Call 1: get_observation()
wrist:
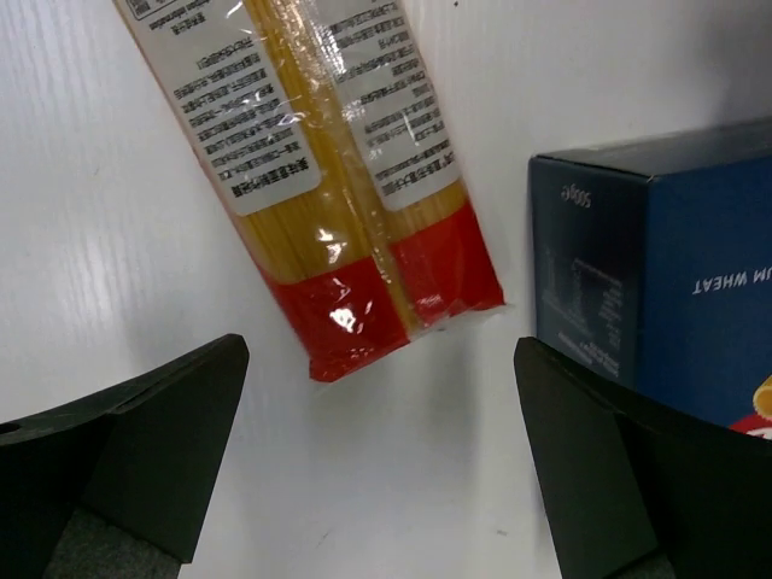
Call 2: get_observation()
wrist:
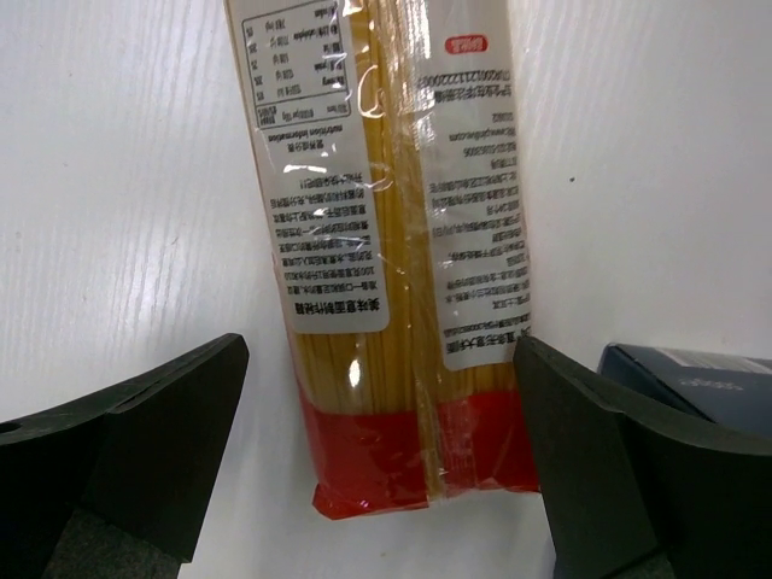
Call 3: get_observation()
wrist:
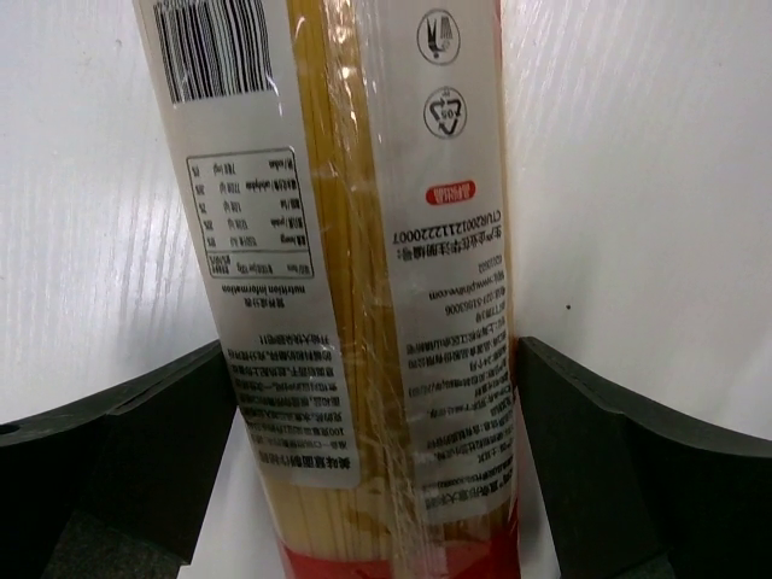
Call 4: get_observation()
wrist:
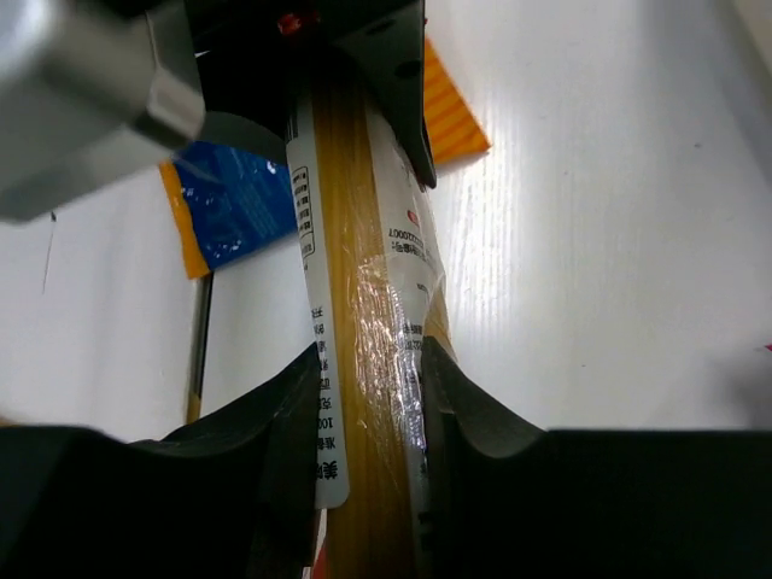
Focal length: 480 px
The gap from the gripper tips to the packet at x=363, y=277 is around 3 cm.
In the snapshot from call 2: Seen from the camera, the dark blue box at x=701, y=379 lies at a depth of 15 cm.
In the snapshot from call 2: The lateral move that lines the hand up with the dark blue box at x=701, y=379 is 10 cm right.
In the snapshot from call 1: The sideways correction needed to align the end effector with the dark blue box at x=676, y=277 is 8 cm right.
